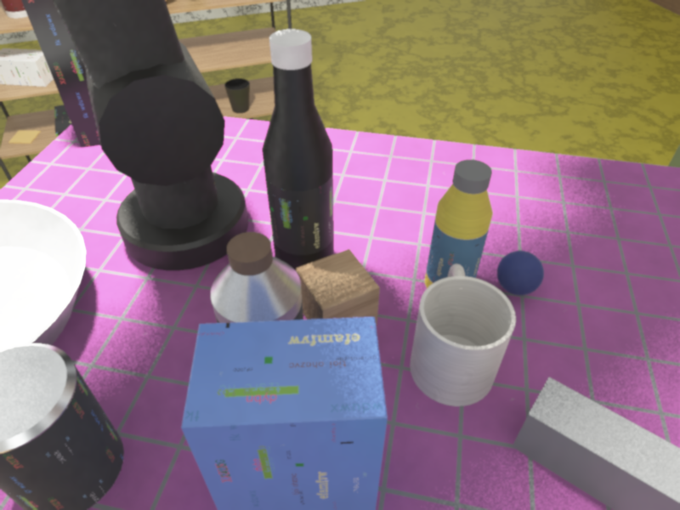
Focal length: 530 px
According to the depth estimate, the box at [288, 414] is 251 mm from the camera.
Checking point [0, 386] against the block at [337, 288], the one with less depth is point [0, 386].
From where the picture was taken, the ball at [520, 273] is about 481 mm away.
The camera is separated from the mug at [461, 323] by 456 mm.
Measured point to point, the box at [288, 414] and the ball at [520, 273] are 304 mm apart.
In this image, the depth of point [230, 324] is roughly 289 mm.
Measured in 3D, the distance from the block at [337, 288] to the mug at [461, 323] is 113 mm.
